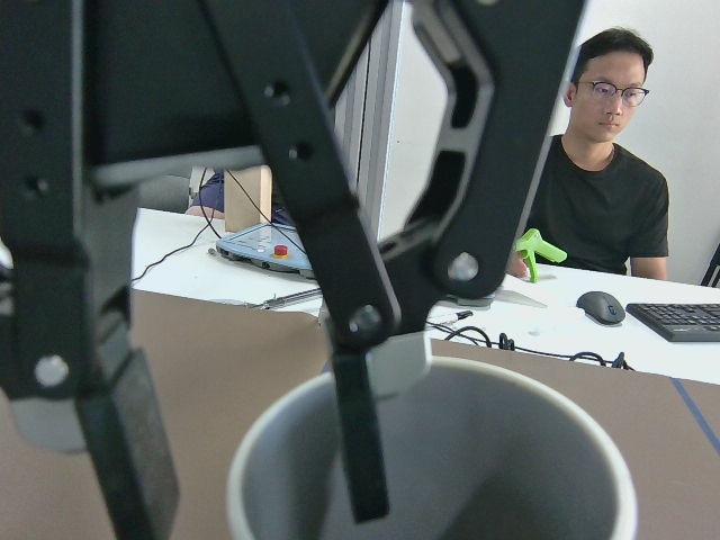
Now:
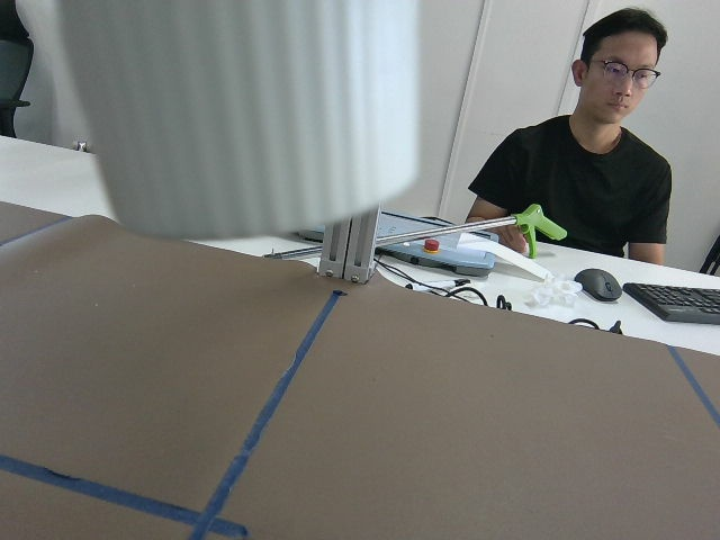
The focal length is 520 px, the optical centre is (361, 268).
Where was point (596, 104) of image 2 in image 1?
[587, 123]
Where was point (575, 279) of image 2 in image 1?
[577, 304]
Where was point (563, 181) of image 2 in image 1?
[560, 201]
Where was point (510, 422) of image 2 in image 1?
hidden
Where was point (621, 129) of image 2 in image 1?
[614, 146]
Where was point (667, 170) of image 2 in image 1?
[663, 183]
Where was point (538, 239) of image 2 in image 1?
[538, 262]
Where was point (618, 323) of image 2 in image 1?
[621, 354]
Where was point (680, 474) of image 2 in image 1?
[689, 524]
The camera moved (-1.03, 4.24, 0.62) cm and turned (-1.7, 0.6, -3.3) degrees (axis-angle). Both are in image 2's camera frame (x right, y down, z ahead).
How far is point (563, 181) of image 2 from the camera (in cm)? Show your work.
Same point in image 1: (560, 201)
Lens distortion: small
With the camera's turn undone = (560, 201) rotated by (1.7, -0.6, 3.3) degrees = (559, 197)
Parallax in y = 197 − 181 = 16 px
Pixels from centre = 197 − 268 = -71 px
Depth = (focal length × move down − pixels from centre × move ahead) ÷ parallax = (520 × 4.24 − (-71) × 0.62) ÷ 16 = (2204.8 − (-44.02)) ÷ 16 = 2248.82 ÷ 16 = 140.6 cm
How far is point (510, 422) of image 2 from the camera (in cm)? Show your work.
Same point in image 1: hidden, so can't triangulate
Depth by eye ≈ 44.4 cm
